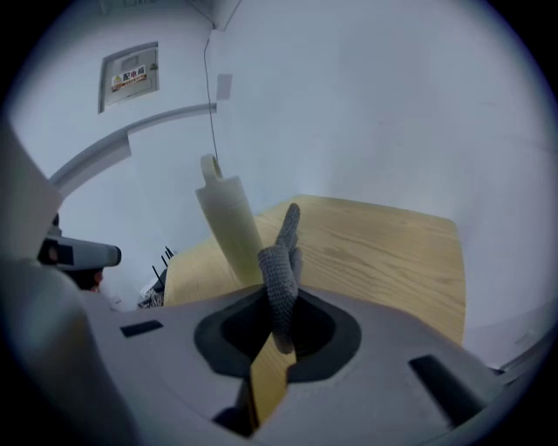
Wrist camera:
### Distance from camera: which is greater, pixel x=177, y=158 or the grey knitted cloth at x=281, y=270?
Pixel x=177, y=158

### Length of the straight line joining the grey knitted cloth at x=281, y=270 and pixel x=241, y=247? Measure in inches.
3.6 in

### checking depth order, pixel x=317, y=245 or pixel x=196, y=154 nearer the camera?
Pixel x=317, y=245

### Given pixel x=222, y=267 and pixel x=349, y=215, return the one closer to the camera.
Pixel x=222, y=267

### At what distance from the camera does pixel x=241, y=247 appear? Measure in inches.
6.4 in

